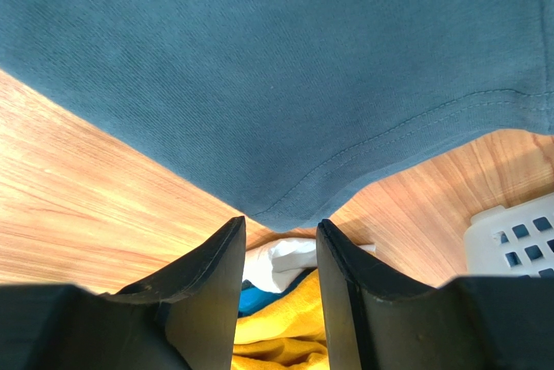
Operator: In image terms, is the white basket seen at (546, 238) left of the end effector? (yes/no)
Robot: No
